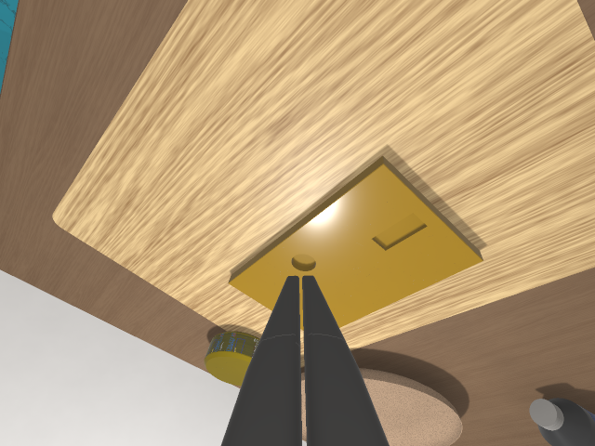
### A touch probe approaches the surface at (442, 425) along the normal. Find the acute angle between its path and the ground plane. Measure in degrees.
About 61°

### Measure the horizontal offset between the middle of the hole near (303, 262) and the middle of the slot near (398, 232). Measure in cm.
About 9.1 centimeters

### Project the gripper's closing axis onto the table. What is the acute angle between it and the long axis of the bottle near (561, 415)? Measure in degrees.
About 35°

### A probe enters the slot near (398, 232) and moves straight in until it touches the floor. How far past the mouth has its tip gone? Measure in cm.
About 0.4 centimeters

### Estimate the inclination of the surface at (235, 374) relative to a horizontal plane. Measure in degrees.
About 0°

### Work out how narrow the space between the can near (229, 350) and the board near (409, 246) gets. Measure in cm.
About 7.2 centimeters

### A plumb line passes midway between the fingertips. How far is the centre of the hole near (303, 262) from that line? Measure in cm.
About 14.3 centimeters

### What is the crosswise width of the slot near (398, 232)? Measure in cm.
About 1.8 centimeters

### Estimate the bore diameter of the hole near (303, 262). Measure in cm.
About 2.3 centimeters

